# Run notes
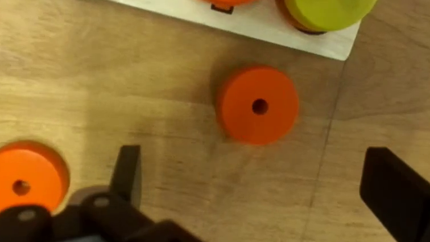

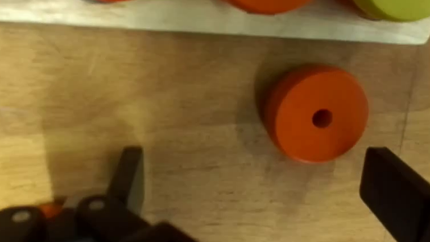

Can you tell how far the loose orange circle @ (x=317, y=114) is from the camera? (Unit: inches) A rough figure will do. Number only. 6
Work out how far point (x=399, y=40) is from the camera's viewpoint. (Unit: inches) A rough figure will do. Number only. 6
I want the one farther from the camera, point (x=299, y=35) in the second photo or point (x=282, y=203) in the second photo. point (x=282, y=203) in the second photo
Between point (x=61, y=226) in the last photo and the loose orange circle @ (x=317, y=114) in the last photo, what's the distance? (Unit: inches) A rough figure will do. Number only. 4
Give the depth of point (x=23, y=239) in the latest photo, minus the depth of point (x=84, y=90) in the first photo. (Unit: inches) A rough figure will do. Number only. -3
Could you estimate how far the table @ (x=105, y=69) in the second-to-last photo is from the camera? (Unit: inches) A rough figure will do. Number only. 7
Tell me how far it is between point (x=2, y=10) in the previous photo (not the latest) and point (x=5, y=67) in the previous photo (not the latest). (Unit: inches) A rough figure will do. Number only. 1
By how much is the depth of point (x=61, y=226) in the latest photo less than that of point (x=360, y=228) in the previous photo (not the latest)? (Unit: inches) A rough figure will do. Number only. 5
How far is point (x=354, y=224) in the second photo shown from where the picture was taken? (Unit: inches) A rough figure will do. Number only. 7
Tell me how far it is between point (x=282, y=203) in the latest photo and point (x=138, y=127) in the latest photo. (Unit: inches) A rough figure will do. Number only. 3
